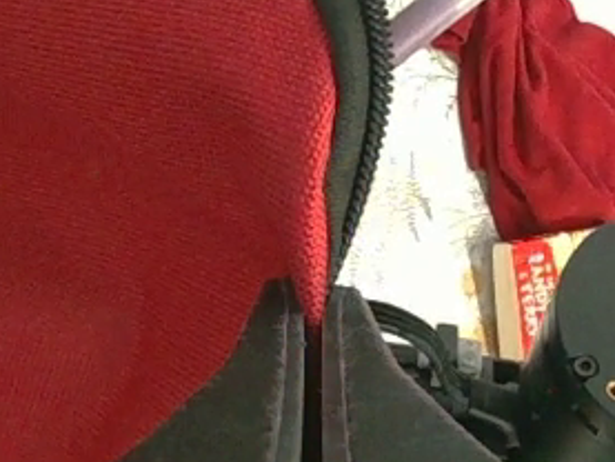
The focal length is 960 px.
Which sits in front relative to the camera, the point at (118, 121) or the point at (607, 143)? the point at (118, 121)
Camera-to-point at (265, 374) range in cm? 10.4 cm
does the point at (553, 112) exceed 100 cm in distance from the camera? no
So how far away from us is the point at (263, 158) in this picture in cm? 13.7 cm
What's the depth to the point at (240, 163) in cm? 14.1 cm
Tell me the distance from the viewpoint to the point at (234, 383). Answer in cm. 10.1 cm
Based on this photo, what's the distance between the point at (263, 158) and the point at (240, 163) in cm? 0.5 cm
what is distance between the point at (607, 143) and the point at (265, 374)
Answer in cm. 59.1 cm
